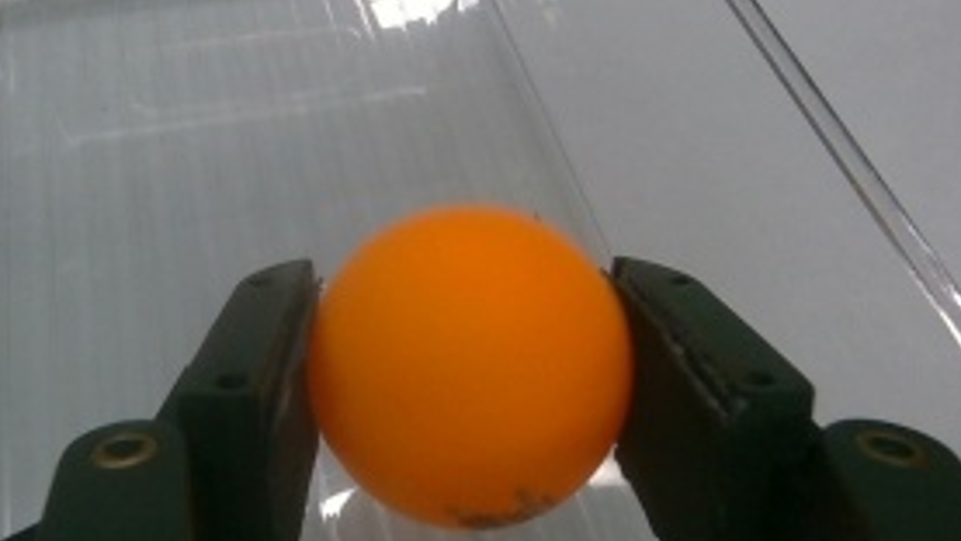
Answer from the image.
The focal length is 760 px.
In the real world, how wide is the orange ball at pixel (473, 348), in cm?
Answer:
3.7 centimetres
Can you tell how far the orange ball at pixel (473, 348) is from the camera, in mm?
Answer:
82 millimetres
